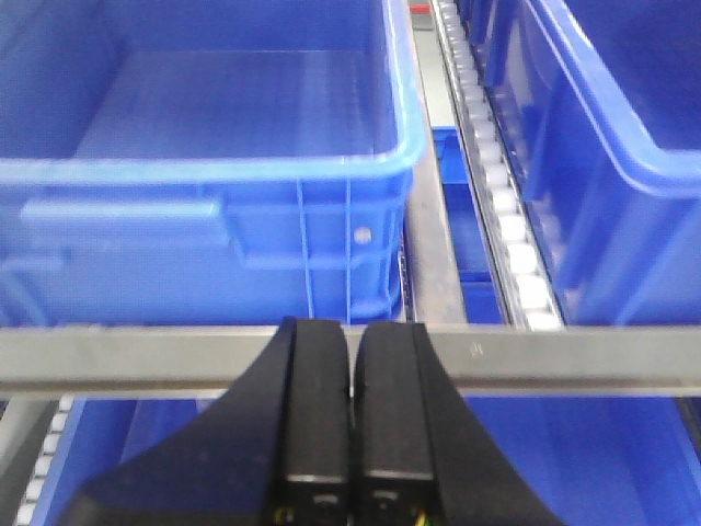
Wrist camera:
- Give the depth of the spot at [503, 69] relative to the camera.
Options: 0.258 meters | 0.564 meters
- 0.564 meters
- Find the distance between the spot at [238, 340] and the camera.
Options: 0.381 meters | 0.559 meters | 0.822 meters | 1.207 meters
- 0.381 meters
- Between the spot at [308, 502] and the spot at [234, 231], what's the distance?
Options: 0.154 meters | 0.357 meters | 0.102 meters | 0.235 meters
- 0.235 meters
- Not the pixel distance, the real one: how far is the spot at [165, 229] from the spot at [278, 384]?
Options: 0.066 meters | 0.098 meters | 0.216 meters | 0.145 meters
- 0.216 meters
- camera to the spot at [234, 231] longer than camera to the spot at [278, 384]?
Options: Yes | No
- Yes
